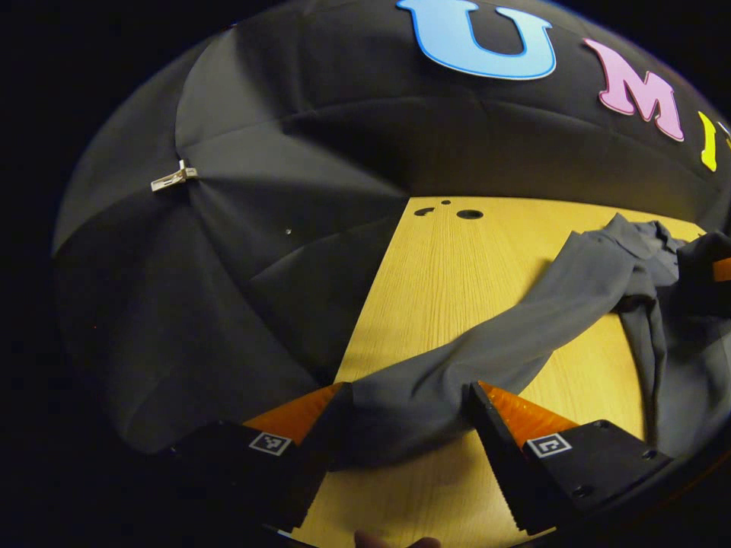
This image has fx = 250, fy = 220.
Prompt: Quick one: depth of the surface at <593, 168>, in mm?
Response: 326

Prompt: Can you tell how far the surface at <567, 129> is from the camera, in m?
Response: 0.287

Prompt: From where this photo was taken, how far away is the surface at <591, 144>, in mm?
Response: 283

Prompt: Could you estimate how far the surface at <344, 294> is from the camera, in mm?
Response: 604

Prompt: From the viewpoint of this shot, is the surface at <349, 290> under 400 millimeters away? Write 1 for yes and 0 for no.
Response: 0

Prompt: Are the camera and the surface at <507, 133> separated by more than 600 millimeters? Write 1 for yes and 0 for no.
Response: 0

